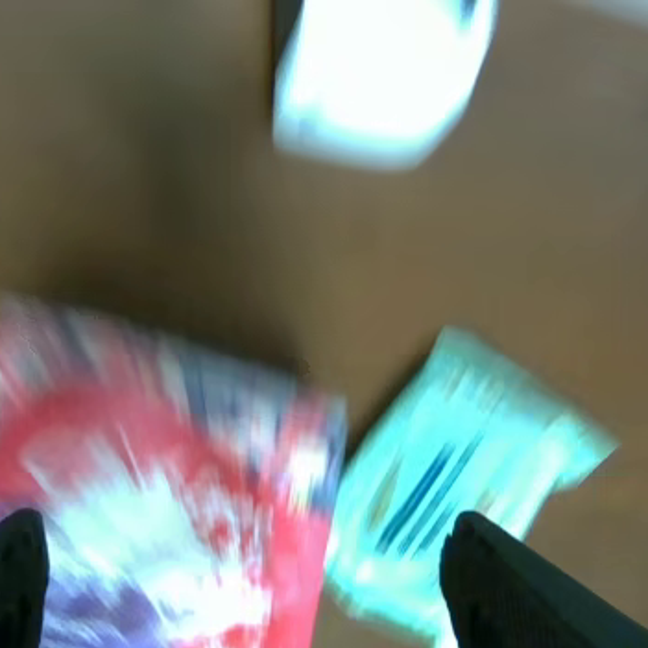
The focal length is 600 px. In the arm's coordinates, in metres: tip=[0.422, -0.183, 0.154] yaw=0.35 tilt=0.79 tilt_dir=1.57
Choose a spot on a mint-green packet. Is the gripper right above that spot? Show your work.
Mint-green packet: pixel (482, 442)
Where the gripper would land: (132, 522)
Error right in the image ≈ 0.149 m
Error up in the image ≈ 0.032 m
Image right, in the arm's axes = (cos(yaw), sin(yaw)) = (cos(0.35), sin(0.35)) = (0.939, 0.343)
Image up, in the arm's axes = (-sin(yaw), cos(yaw)) = (-0.343, 0.939)
Move = error right × image right + error up × image up = 0.149 × (0.939, 0.343) + 0.032 × (-0.343, 0.939) = (0.129, 0.081) m
Goal = tip + move = (0.422, -0.183) + (0.129, 0.081) = (0.551, -0.102) m
Length of the move = √(0.129² + 0.081²) = 0.152 m
Lined up (within 0.02 m)? 0.152 ≥ 0.02, so no
